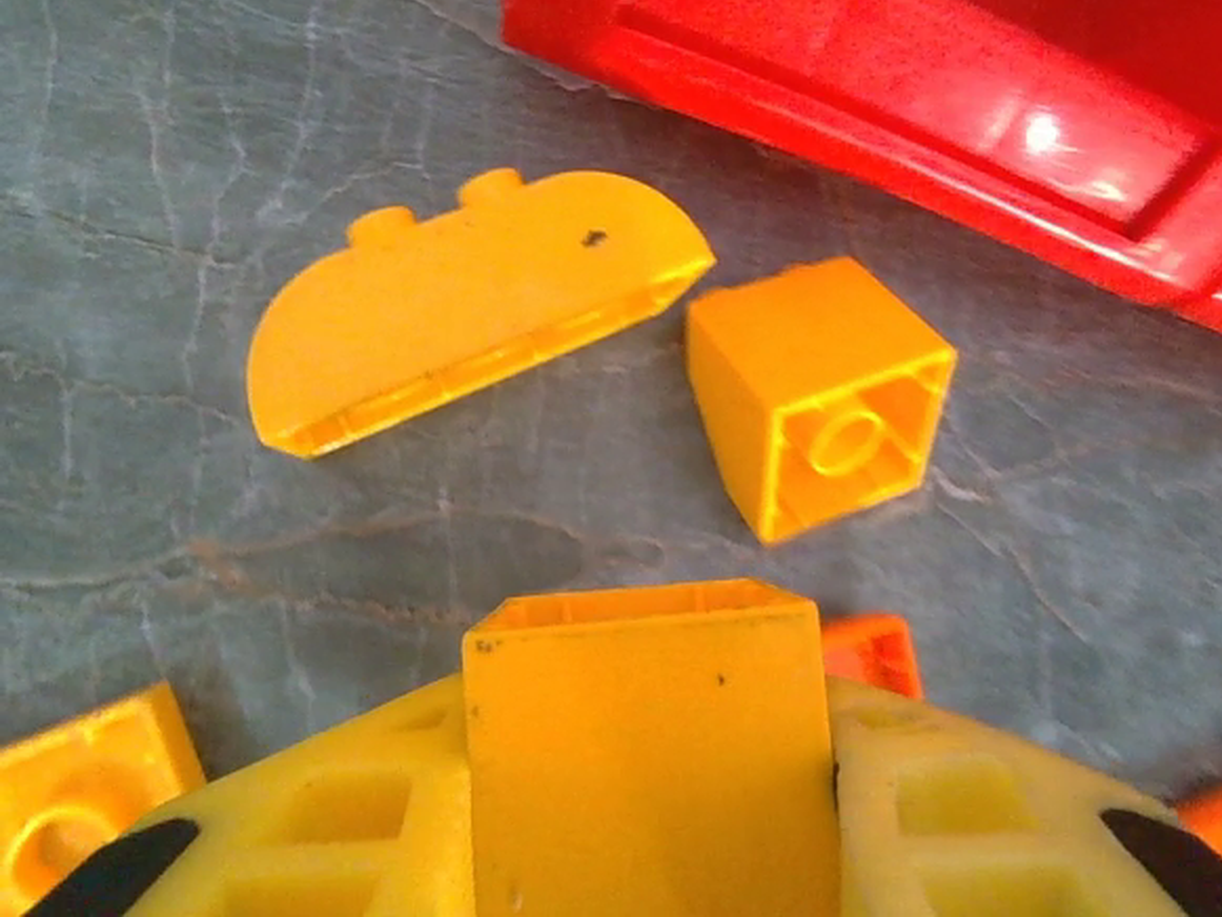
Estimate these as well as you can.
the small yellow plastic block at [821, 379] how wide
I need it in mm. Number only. 41
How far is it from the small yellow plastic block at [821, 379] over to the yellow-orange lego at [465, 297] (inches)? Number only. 2
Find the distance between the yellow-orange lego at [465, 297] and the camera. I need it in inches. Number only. 4
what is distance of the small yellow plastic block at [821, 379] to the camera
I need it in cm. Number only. 12
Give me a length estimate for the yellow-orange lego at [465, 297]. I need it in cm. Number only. 6
